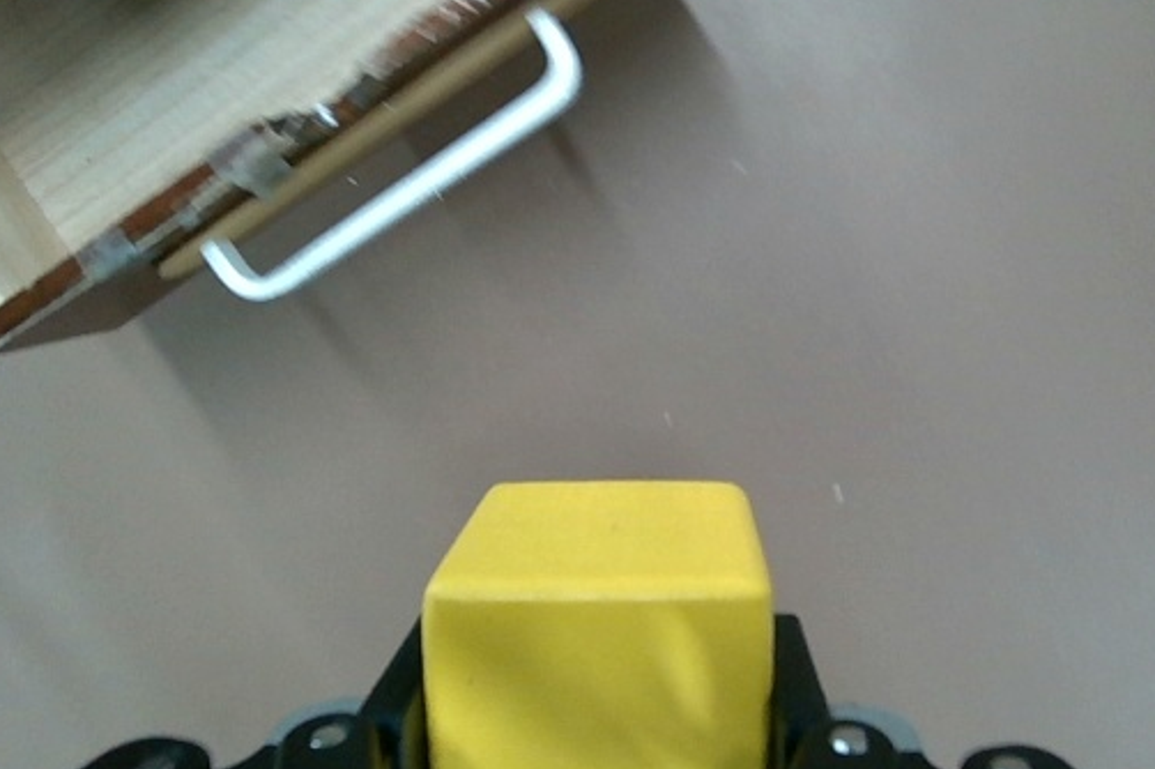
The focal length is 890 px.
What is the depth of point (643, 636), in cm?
13.5
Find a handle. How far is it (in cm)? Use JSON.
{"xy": [548, 97], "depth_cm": 32.6}
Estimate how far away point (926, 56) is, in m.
0.468
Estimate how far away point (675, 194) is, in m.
0.485
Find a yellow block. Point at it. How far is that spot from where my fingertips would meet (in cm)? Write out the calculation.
Where the fingertips would meet: pixel (616, 661), depth ≈ 16.4 cm
Yellow block: pixel (594, 611), depth ≈ 13.5 cm
Ahead = object depth - fingertip depth = 13.5 - 16.4 = -2.9 cm
Right of the fingertips ≈ -0.1 cm
Down from the fingertips ≈ -1.8 cm
Distance = √(ahead² + right² + down²) = √((-2.9)² + (-0.1)² + (-1.8)²) = 3.4 cm
